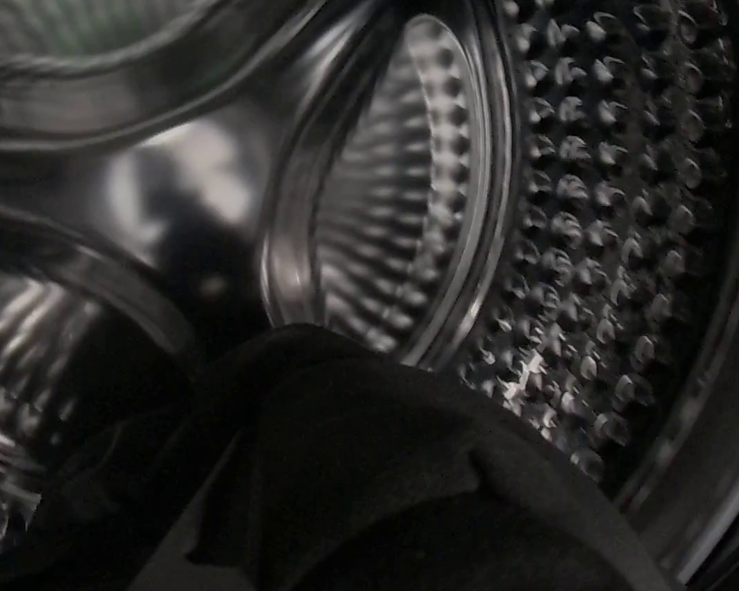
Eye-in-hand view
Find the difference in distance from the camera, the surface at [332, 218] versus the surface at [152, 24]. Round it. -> Depth-wise, the surface at [332, 218] exceeds the surface at [152, 24] by 8 centimeters.
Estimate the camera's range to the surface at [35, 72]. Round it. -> The depth of the surface at [35, 72] is 9 centimeters.
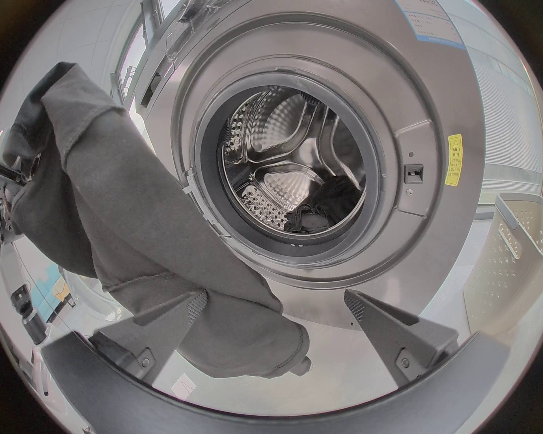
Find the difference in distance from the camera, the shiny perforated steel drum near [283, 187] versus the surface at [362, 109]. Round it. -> Depth-wise, the shiny perforated steel drum near [283, 187] exceeds the surface at [362, 109] by 43 centimeters.
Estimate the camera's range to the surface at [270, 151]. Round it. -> The depth of the surface at [270, 151] is 49 centimeters.
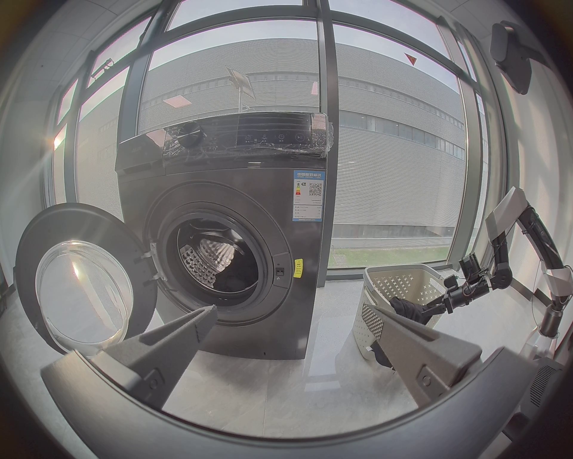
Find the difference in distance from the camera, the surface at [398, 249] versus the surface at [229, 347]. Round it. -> Depth-wise, the surface at [398, 249] exceeds the surface at [229, 347] by 58 centimeters.
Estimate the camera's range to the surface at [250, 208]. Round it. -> The depth of the surface at [250, 208] is 34 centimeters.
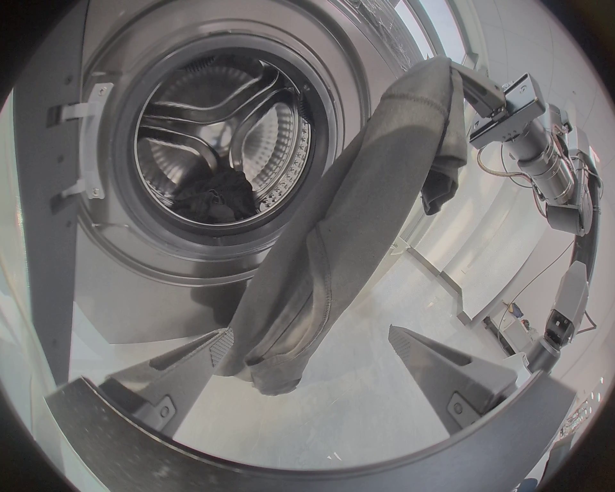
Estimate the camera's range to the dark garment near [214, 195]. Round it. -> The depth of the dark garment near [214, 195] is 33 centimeters.
